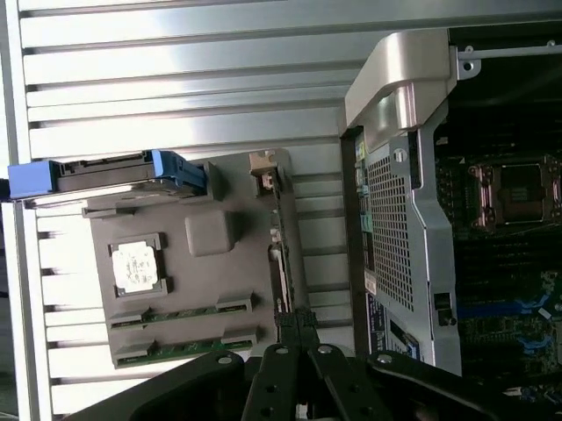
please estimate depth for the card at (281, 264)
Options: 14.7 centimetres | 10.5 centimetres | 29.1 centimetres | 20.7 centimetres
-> 29.1 centimetres
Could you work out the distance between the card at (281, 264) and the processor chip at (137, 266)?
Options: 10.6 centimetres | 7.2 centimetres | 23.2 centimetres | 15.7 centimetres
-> 15.7 centimetres
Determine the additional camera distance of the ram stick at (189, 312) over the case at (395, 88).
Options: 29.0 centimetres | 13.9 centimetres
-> 13.9 centimetres
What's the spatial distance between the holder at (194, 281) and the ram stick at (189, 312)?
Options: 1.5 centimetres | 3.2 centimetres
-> 3.2 centimetres
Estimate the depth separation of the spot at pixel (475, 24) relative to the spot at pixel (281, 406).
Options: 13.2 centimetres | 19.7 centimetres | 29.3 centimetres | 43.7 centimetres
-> 29.3 centimetres
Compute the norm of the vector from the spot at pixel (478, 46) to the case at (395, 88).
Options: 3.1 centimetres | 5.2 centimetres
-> 5.2 centimetres
